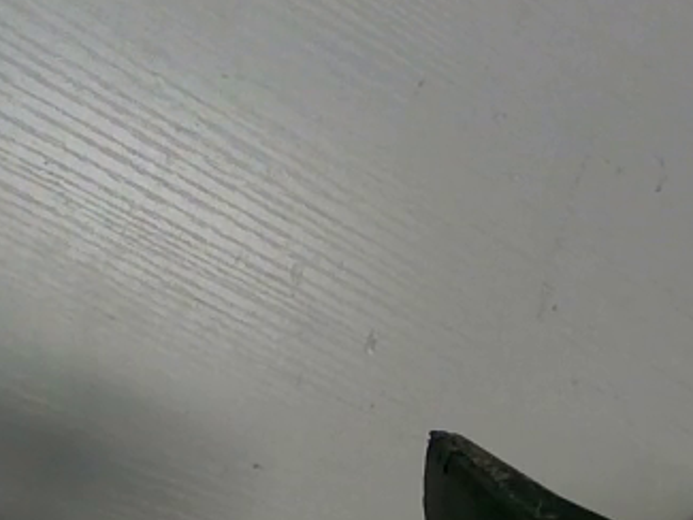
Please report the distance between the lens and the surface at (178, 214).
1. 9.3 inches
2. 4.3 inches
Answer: 1.
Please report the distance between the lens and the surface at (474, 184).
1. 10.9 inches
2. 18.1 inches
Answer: 1.
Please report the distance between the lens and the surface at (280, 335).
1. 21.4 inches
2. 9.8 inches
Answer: 2.
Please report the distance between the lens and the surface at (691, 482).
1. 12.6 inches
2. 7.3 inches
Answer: 1.
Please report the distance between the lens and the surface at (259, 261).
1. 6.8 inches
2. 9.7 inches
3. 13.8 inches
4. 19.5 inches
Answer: 2.
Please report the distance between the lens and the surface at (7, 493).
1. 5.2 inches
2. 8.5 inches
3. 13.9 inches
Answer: 2.
